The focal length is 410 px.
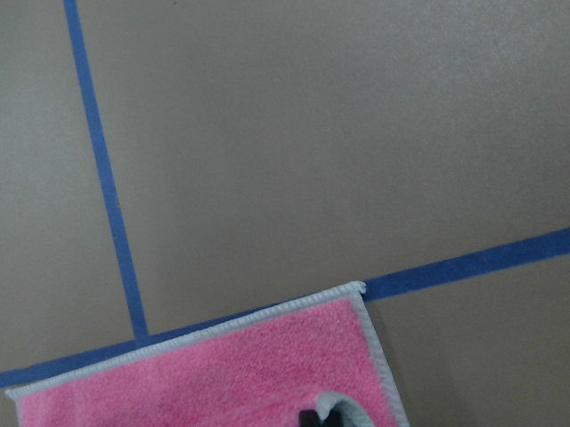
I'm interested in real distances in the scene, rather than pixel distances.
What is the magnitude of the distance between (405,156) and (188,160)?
120 millimetres

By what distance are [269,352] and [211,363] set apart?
0.113 ft

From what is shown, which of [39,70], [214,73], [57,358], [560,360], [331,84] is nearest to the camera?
[560,360]

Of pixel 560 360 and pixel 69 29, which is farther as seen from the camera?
pixel 69 29

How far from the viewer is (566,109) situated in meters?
0.174

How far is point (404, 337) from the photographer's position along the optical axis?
190 mm

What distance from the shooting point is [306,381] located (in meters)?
0.202

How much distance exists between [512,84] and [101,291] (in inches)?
9.69

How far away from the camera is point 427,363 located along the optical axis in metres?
0.186

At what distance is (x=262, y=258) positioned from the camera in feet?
0.709

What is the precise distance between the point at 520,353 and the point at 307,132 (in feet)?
0.458

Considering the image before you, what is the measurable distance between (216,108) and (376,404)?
17.3 centimetres

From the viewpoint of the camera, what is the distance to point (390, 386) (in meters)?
0.189

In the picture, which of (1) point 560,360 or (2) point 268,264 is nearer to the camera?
(1) point 560,360

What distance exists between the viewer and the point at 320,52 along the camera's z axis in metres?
0.213

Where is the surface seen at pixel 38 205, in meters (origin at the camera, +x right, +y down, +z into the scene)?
(-0.163, -0.005, 0.272)

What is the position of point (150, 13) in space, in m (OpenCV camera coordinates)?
(-0.082, -0.122, 0.252)

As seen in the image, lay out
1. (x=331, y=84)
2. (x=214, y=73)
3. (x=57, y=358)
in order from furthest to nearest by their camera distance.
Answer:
(x=57, y=358), (x=214, y=73), (x=331, y=84)

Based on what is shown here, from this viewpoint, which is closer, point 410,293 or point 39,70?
point 410,293

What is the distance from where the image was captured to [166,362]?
230 millimetres

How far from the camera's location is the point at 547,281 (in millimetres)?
172

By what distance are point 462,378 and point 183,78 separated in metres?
0.213

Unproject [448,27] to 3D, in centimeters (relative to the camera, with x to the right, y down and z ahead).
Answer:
(7.7, -8.7, 19.2)
